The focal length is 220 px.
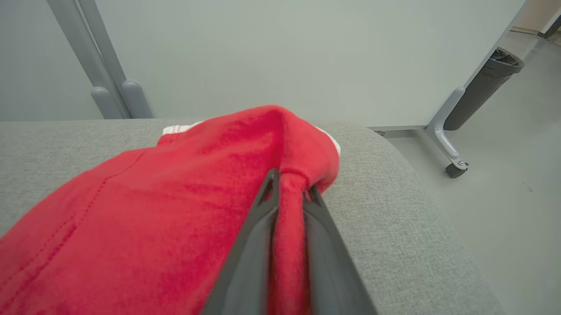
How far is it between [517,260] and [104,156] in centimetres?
88.3

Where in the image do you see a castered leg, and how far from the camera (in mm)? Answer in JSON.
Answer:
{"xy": [443, 139], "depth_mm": 718}

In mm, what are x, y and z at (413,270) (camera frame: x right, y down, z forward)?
(92, 79, 146)

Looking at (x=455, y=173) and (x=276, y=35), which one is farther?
(x=455, y=173)

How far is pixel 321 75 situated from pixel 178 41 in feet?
1.103

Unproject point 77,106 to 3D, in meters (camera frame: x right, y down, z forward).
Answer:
(-0.474, -0.117, 0.485)

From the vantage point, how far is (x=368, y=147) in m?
0.234

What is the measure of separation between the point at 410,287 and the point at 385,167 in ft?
0.361

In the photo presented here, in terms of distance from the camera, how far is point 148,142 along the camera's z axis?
0.591 ft

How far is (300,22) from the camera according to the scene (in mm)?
447

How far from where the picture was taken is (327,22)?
0.454m

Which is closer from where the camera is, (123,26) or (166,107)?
(123,26)

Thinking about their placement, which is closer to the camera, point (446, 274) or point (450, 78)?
point (446, 274)

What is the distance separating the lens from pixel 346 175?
0.643 feet

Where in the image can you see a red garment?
(175, 210)

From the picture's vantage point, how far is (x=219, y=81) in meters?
0.517

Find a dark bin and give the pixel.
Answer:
(491, 83)

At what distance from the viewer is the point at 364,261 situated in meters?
0.144

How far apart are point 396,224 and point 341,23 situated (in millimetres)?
452

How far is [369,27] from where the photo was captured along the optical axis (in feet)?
1.562
